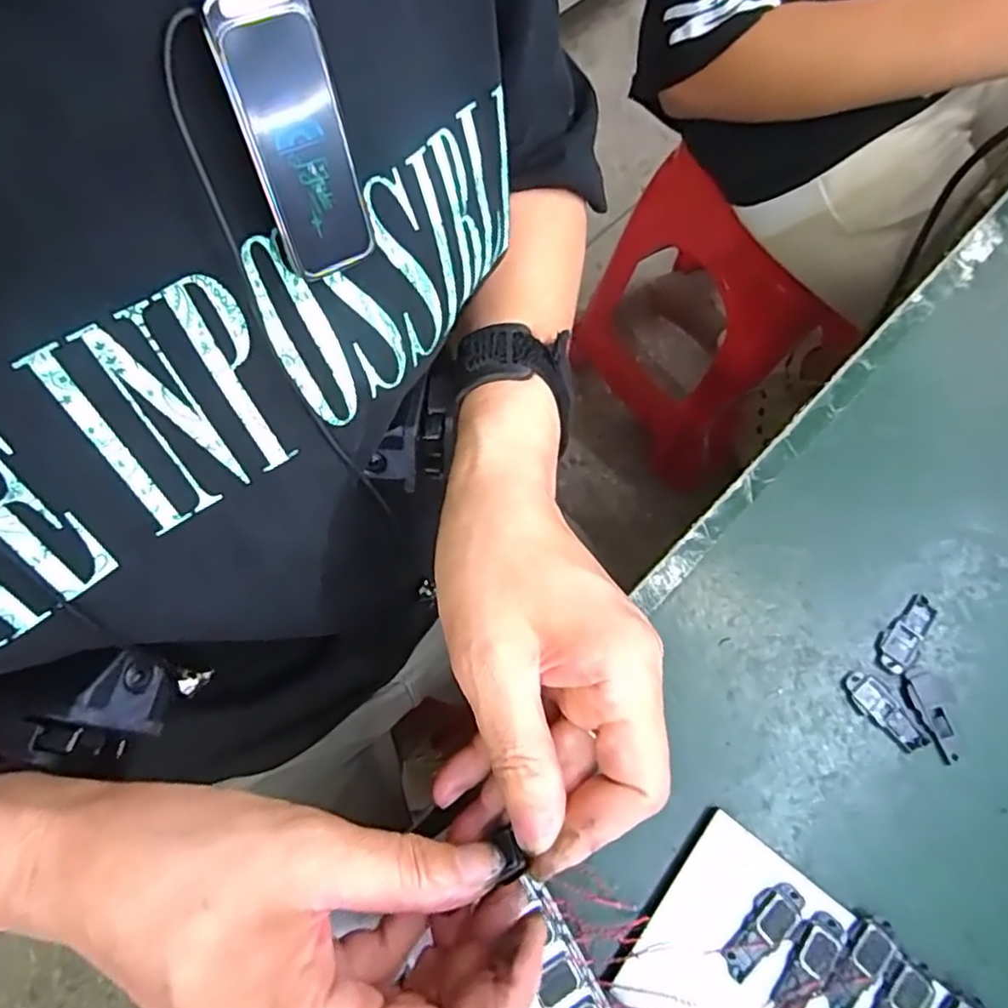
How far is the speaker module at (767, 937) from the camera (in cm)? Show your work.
Opposite edges: (794, 887), (729, 974)
Real span ≈ 4.2 cm
Apparent span = sqrt((794 - 729)^2 + (974 - 887)^2) = 109 px
Focal length ≈ 670 px
Distance from the camera = focal length * real span / apparent span = 670 * 4.2 / 109 = 25.8 cm
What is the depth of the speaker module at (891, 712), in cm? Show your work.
Opposite edges: (844, 676), (925, 746)
Real span ≈ 4.7 cm
Apparent span = sqrt((925 - 844)^2 + (746 - 676)^2) = 107 px
Distance from the camera = focal length * real span / apparent span = 670 * 4.7 / 107 = 29.4 cm
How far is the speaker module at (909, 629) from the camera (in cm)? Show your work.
Opposite edges: (923, 595), (886, 671)
Real span ≈ 3.9 cm
Apparent span = sqrt((923 - 886)^2 + (671 - 595)^2) = 85 px
Distance from the camera = focal length * real span / apparent span = 670 * 3.9 / 85 = 30.7 cm
